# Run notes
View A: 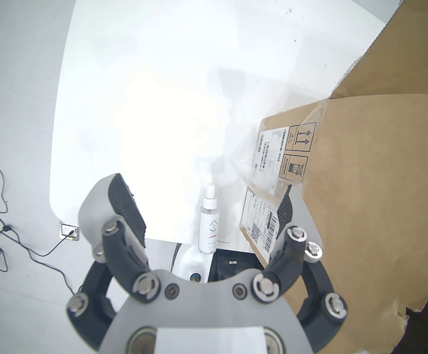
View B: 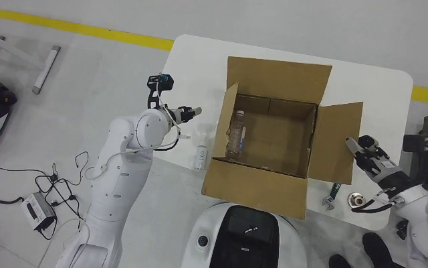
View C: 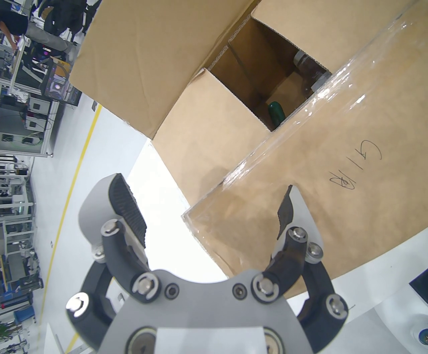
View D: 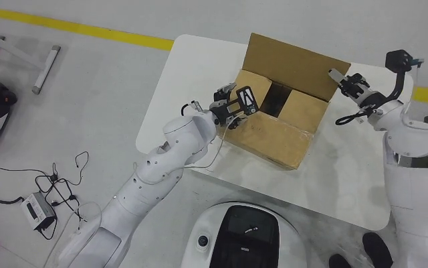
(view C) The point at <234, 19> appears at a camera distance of 160 mm.
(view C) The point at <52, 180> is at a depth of 2546 mm.
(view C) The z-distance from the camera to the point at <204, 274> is 372 mm.
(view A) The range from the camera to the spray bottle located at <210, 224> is 305 mm.
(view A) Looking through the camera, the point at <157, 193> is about 320 mm away.
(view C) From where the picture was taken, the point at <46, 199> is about 2706 mm away.
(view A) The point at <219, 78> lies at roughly 288 mm from the camera.
